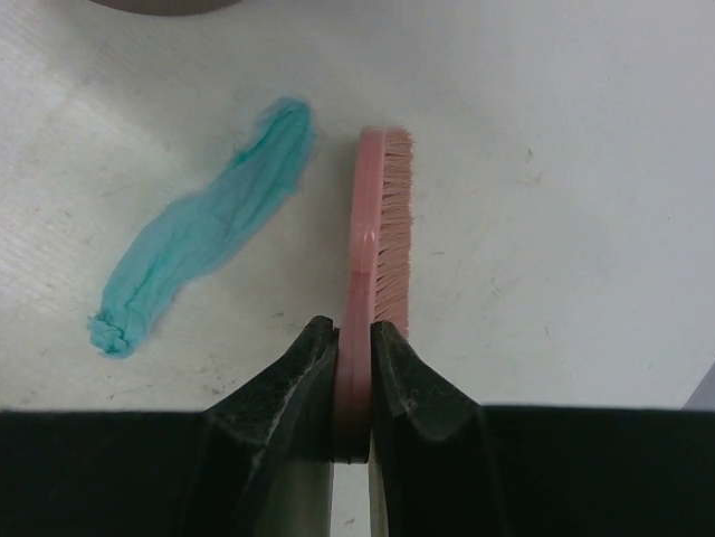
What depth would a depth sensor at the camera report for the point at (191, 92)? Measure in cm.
22.0
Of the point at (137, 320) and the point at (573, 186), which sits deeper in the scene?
point at (573, 186)
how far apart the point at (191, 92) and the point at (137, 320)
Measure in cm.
11.1
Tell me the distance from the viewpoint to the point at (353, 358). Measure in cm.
11.6
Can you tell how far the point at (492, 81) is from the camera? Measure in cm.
27.1
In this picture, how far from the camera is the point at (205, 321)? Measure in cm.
24.7
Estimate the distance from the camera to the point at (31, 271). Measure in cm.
21.5
